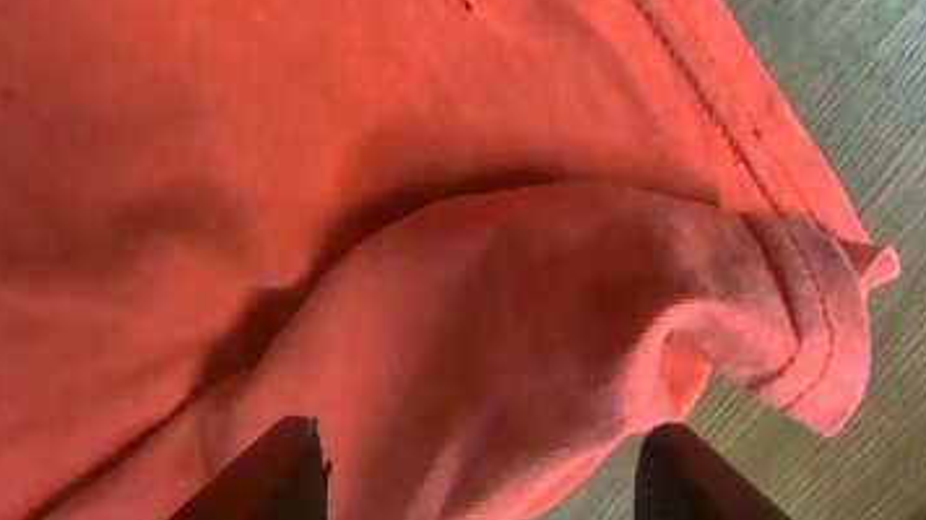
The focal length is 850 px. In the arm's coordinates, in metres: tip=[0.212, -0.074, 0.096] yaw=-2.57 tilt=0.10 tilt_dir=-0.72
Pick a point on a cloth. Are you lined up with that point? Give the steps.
Cloth: at (222, 113)
Spot straight below the gripper: (493, 149)
Error right in the image ≈ -0.063 m
Error up in the image ≈ 0.007 m
Image right, in the arm's axes = (cos(yaw), sin(yaw)) = (cos(-2.57), sin(-2.57)) = (-0.841, -0.541)
Image up, in the arm's axes = (-sin(yaw), cos(yaw)) = (0.541, -0.841)
Move = error right × image right + error up × image up = -0.063 × (-0.841, -0.541) + 0.007 × (0.541, -0.841) = (0.057, 0.028) m
Target = tip + move = (0.212, -0.074) + (0.057, 0.028) = (0.269, -0.046) m
Length of the move = √(0.057² + 0.028²) = 0.064 m
Lined up (within 0.02 m)? 0.064 ≥ 0.02, so no
